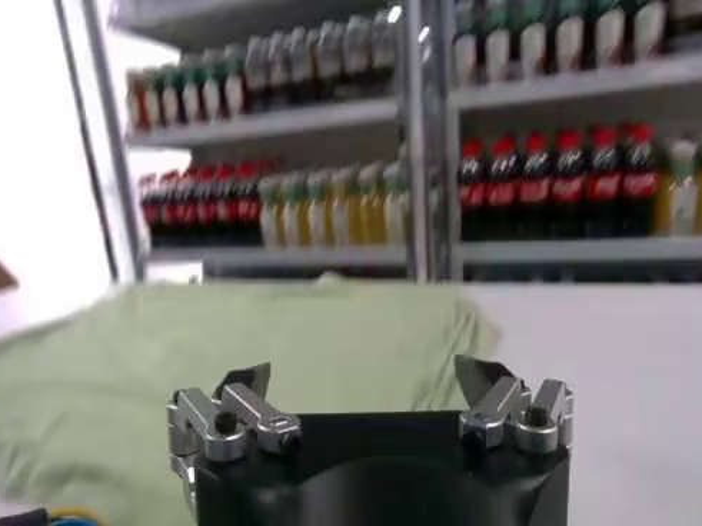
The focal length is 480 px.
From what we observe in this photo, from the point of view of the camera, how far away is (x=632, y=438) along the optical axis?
10.40 inches

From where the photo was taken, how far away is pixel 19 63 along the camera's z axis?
2.091m

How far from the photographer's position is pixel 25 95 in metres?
2.131

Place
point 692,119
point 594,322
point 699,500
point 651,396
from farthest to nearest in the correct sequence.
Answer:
1. point 692,119
2. point 594,322
3. point 651,396
4. point 699,500

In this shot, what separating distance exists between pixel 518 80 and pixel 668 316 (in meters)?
0.476

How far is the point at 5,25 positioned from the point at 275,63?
1906 mm

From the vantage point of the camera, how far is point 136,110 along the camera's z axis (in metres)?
1.025

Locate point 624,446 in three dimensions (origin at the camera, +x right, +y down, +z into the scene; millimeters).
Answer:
(152, 102, 259)

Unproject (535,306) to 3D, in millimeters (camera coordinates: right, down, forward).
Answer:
(172, 41, 440)

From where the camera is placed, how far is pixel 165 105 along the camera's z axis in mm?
999

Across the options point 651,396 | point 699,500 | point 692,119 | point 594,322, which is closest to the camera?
point 699,500

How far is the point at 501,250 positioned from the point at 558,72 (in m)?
0.286

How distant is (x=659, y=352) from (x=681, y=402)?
0.209ft

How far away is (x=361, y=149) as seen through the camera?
1.035 meters

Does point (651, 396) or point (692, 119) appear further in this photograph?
point (692, 119)

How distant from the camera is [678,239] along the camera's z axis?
683 millimetres

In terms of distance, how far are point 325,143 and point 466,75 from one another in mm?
383

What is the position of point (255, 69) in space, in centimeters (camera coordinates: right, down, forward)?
(-18.3, -36.9, 90.6)

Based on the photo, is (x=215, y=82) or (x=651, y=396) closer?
(x=651, y=396)

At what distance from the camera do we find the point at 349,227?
0.840 m

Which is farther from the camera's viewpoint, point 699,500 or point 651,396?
point 651,396

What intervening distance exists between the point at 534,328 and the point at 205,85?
831mm

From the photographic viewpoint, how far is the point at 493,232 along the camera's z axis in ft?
2.534
